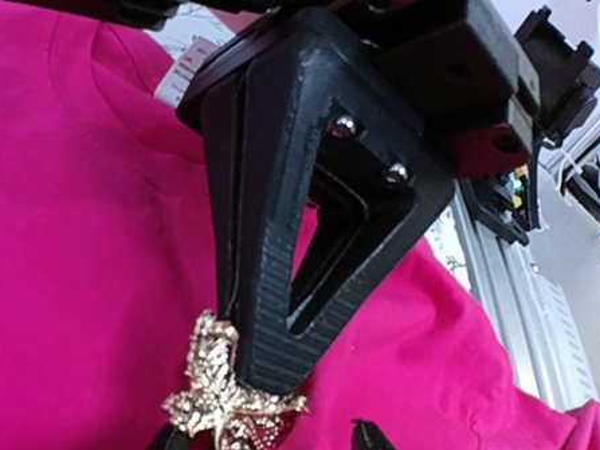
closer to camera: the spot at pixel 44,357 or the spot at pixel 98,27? the spot at pixel 44,357
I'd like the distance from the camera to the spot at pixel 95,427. around 9.6 cm
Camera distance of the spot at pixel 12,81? around 14.7 cm
